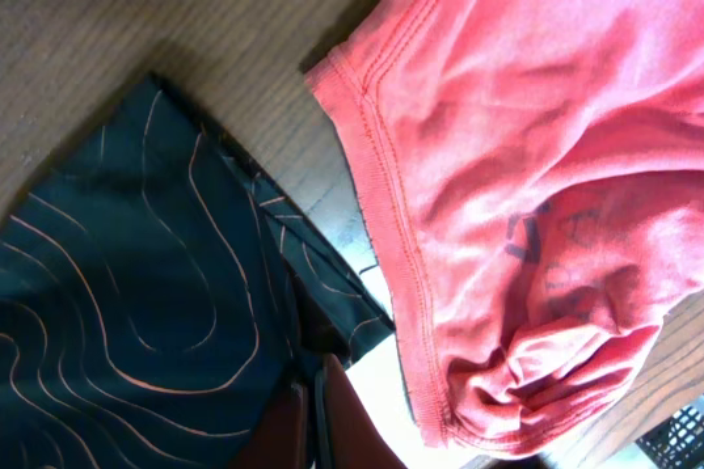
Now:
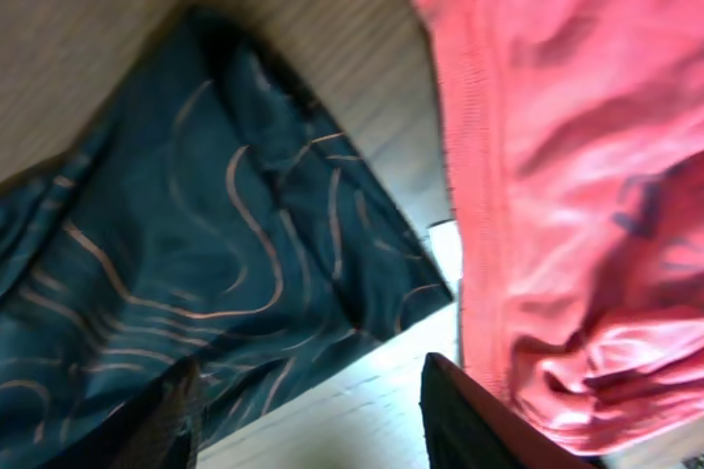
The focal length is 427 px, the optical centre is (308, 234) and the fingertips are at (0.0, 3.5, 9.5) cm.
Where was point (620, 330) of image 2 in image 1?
[528, 344]
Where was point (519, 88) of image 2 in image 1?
[410, 157]
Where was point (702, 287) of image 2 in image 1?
[579, 300]
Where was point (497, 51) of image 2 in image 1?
[387, 131]
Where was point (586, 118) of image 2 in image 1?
[464, 176]
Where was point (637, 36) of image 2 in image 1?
[490, 113]
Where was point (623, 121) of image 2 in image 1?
[490, 176]
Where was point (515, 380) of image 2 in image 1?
[452, 398]
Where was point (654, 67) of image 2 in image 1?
[507, 134]
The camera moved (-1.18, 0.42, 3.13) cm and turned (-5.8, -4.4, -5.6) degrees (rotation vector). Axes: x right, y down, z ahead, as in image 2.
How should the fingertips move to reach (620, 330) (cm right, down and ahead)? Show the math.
In image 1: (528, 344)
Lens distortion: small
Without the rotation = (528, 344) rotated by (5.8, 4.4, 5.6) degrees = (555, 325)
Disparity in x = 555 − 620 = -65 px
Pixels from centre = 555 − 308 = 247 px
Depth = (focal length × move right − pixels from centre × move ahead) ÷ disparity = (427 × (-1.18) − 247 × 3.13) ÷ (-65) = (-503.86 − 773.11) ÷ (-65) = -1276.97 ÷ (-65) = 19.6 cm
Right of the camera ≈ 14.5 cm
Down from the camera ≈ 4.5 cm
From the fingertips = (right, down, depth) − fingertips = (14.5, 4.5, 19.6) − (0.0, 3.5, 9.5) = (14.5, 1.0, 10.1) cm
If I closed now, would that point be between the fingertips? no
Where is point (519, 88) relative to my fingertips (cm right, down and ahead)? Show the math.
In image 1: (410, 157)
Lens distortion: small
Without the rotation = (410, 157) rotated by (5.8, 4.4, 5.6) degrees = (458, 122)
Disparity in x = 458 − 519 = -61 px
Pixels from centre = 458 − 308 = 150 px
Depth = (focal length × move right − pixels from centre × move ahead) ÷ disparity = (427 × (-1.18) − 150 × 3.13) ÷ (-61) = (-503.86 − 469.5) ÷ (-61) = -973.36 ÷ (-61) = 16.0 cm
Right of the camera = (x − centre x) × depth ÷ focal length = (519 − 308) × 16.0 ÷ 427 = 7.9 cm
Down from the camera = (y − centre y) × depth ÷ focal length = (88 − 234) × 16.0 ÷ 427 = -5.5 cm
From the fingertips = (right, down, depth) − fingertips = (7.9, -5.5, 16.0) − (0.0, 3.5, 9.5) = (7.9, -9.0, 6.5) cm
If I closed now, would that point be between the fingertips? no
